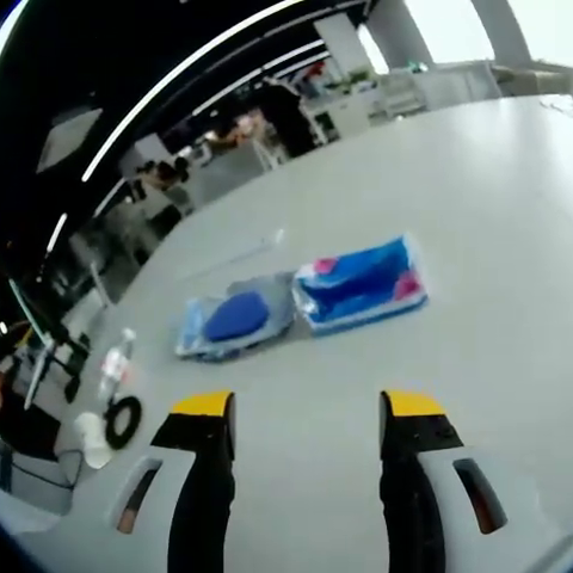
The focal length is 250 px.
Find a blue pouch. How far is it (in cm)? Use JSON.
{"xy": [363, 287], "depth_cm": 26.2}
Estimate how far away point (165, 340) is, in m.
0.406
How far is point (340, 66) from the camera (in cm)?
368.9
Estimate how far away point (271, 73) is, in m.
3.761
